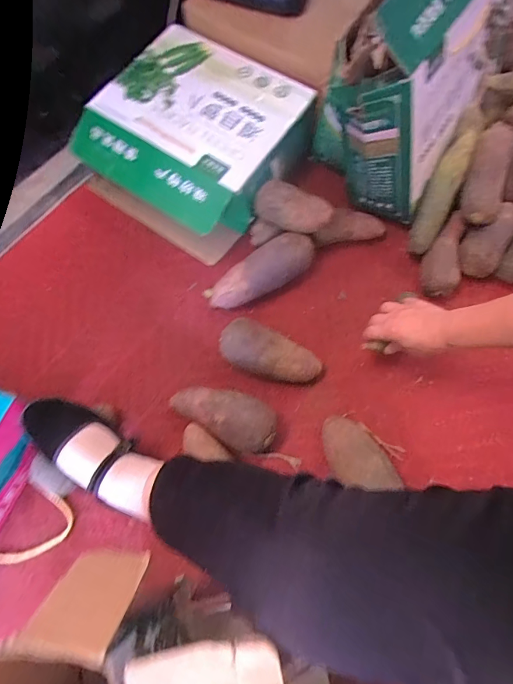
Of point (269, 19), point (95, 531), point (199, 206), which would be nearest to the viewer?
point (95, 531)

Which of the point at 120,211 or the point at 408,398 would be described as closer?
the point at 408,398

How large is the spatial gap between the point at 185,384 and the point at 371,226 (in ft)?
1.50

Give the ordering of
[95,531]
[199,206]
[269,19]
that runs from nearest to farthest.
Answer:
[95,531] → [199,206] → [269,19]

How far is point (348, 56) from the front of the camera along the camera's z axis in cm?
61.8

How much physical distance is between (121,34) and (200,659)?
1130mm

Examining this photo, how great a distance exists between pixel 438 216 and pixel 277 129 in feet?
1.10

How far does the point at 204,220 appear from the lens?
679mm

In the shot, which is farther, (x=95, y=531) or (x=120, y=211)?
(x=120, y=211)

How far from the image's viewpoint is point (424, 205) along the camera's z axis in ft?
2.35

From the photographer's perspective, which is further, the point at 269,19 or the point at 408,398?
the point at 269,19

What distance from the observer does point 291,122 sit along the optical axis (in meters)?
0.72

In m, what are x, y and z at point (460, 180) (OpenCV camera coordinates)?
(0.360, -0.286, 0.691)

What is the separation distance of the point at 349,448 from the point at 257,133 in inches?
22.59

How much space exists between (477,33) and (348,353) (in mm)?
557

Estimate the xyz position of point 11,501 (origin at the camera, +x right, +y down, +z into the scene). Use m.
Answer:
(-0.380, 0.248, 0.608)

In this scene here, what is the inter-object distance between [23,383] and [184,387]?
276 mm

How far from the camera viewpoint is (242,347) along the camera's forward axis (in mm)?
626

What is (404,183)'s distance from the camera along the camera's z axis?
26.83 inches

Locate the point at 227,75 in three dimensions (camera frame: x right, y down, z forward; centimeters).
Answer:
(-5.7, -51.4, 75.4)

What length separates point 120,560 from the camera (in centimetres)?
32.5

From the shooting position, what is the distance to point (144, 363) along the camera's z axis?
0.70 meters

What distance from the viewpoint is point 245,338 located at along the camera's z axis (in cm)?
62.8
